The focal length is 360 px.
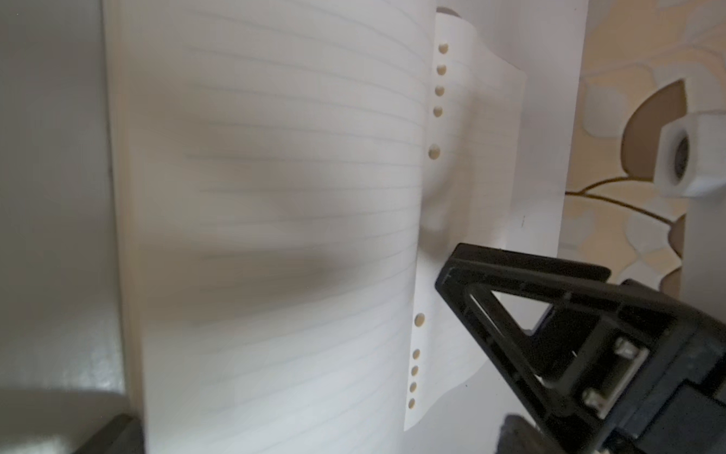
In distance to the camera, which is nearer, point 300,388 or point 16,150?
point 16,150

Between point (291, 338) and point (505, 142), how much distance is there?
0.740 ft

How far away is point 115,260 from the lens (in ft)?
0.269

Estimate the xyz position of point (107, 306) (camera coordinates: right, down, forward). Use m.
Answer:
(-0.063, 0.018, 0.082)

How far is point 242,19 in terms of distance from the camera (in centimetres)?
9.9

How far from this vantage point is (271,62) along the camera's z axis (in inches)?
4.27

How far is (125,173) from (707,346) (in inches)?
8.01

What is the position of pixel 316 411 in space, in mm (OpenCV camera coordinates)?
(-20, 71, 147)

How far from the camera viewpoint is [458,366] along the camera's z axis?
275 millimetres

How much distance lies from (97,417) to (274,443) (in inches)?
2.64

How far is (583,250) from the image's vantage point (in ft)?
1.805

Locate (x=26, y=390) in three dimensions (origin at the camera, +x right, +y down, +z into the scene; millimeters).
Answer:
(-73, 33, 71)

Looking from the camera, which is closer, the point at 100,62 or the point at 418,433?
the point at 100,62

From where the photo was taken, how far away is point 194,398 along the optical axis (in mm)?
104

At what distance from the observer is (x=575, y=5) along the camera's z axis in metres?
0.403

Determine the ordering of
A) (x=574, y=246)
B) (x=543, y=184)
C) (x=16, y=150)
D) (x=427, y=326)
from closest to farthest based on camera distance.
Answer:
1. (x=16, y=150)
2. (x=427, y=326)
3. (x=543, y=184)
4. (x=574, y=246)

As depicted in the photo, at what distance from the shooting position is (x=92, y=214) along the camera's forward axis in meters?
0.077

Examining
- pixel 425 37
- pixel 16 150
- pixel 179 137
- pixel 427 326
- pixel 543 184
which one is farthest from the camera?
pixel 543 184

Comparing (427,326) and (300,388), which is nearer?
(300,388)

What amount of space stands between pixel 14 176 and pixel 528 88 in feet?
1.090

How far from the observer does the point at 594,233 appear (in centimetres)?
54.1

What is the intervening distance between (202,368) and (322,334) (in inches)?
2.01
